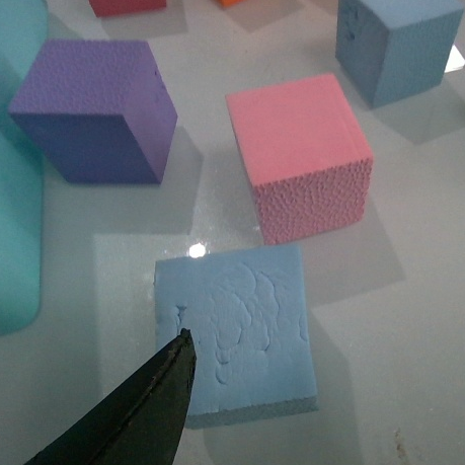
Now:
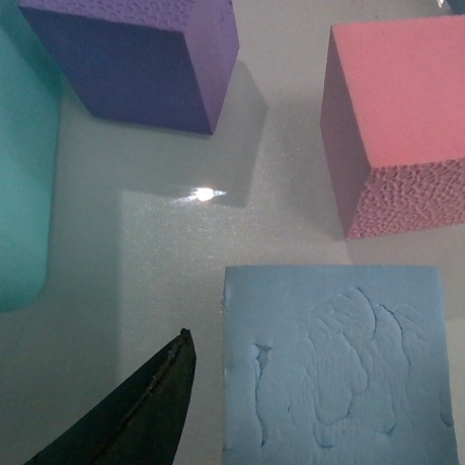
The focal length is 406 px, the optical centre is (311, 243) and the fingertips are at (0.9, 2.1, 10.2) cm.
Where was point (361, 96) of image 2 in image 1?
[245, 140]
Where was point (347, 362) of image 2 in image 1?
[237, 310]
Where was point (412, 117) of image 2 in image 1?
[281, 148]
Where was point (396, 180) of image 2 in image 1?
[276, 193]
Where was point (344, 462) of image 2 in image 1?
[236, 370]
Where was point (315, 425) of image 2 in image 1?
[217, 351]
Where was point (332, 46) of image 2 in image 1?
[228, 109]
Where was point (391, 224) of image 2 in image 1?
[295, 228]
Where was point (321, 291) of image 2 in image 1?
[219, 268]
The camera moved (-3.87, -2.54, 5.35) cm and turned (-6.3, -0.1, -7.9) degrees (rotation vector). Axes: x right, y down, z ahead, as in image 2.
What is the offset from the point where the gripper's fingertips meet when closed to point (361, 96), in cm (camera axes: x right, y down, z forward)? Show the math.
In image 1: (245, 140)
Lens distortion: small
With the camera's turn undone = (245, 140) rotated by (6.3, 0.1, 7.9) degrees = (262, 83)
Parallax in x = 262 - 361 = -99 px
Pixels from centre = 262 - 311 = -49 px
Depth = (focal length * move right - pixels from centre * move ahead) / parallax = (406 * (-3.87) - (-49) * 5.35) / (-99) = (-1571.22 - (-262.15)) / (-99) = -1309.07 / (-99) = 13.2 cm
Right of the camera = (x - centre x) * depth / focal length = (361 - 311) * 13.2 / 406 = 1.6 cm
Down from the camera = (y - centre y) * depth / focal length = (96 - 243) * 13.2 / 406 = -4.8 cm
From the fingertips = (right, down, depth) - fingertips = (1.6, -4.8, 13.2) - (0.9, 2.1, 10.2) = (0.7, -6.9, 3.0) cm
Between the fingers? no
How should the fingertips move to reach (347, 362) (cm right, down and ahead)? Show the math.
In image 1: (237, 310)
Lens distortion: small
With the camera's turn undone = (237, 310) rotated by (6.3, 0.1, 7.9) degrees = (233, 254)
Parallax in x = 233 - 347 = -114 px
Pixels from centre = 233 - 311 = -78 px
Depth = (focal length * move right - pixels from centre * move ahead) / parallax = (406 * (-3.87) - (-78) * 5.35) / (-114) = (-1571.22 - (-417.3)) / (-114) = -1153.92 / (-114) = 10.1 cm
Right of the camera = (x - centre x) * depth / focal length = (347 - 311) * 10.1 / 406 = 0.9 cm
Down from the camera = (y - centre y) * depth / focal length = (362 - 243) * 10.1 / 406 = 3.0 cm
From the fingertips = (right, down, depth) - fingertips = (0.9, 3.0, 10.1) - (0.9, 2.1, 10.2) = (0.0, 0.9, -0.1) cm
Between the fingers? yes
